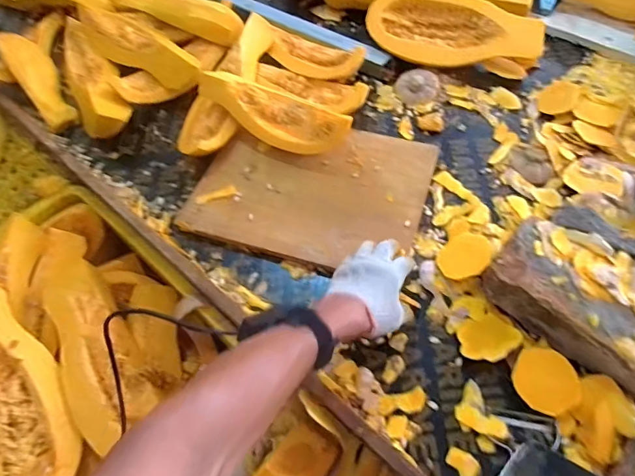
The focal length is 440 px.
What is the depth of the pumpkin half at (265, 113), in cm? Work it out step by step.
Endpoints: (198, 84), (343, 140)
True span ≈ 27.6 cm
Span in pixels = sqrt((343 - 198)^2 + (140 - 84)^2) = 155 px
Distance from the camera = focal length * true span / span in pixels = 440 * 27.6 / 155 = 78.3 cm
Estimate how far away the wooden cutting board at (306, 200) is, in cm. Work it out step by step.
Endpoints: (199, 179), (420, 222)
True span ≈ 37.6 cm
Span in pixels = sqrt((420 - 199)^2 + (222 - 179)^2) = 225 px
Distance from the camera = focal length * true span / span in pixels = 440 * 37.6 / 225 = 73.5 cm
